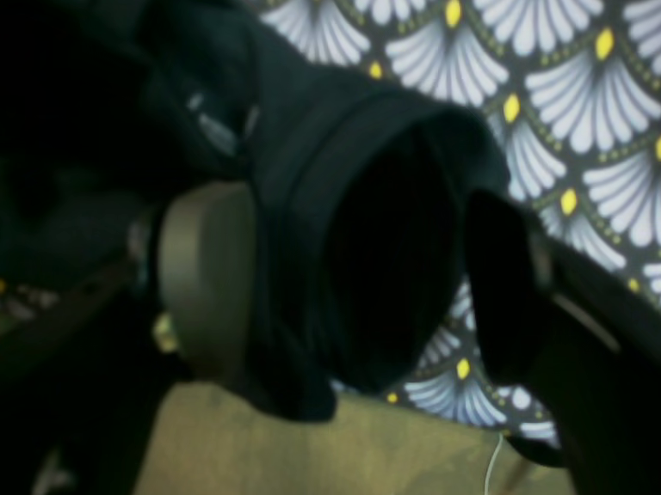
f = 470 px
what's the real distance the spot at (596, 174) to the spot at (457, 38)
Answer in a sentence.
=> The distance of the spot at (596, 174) from the spot at (457, 38) is about 0.052 meters.
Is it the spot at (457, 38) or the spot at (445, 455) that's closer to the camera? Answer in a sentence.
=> Of the spot at (457, 38) and the spot at (445, 455), nearest the camera position is the spot at (457, 38).
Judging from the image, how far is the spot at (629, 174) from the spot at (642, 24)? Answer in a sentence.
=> The spot at (629, 174) and the spot at (642, 24) sit about 0.037 meters from each other.
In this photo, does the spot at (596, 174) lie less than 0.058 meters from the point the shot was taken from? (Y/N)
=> N
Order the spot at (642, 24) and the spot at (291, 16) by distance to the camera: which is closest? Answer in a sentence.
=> When the spot at (642, 24) and the spot at (291, 16) are compared by distance to the camera, the closer is the spot at (642, 24).
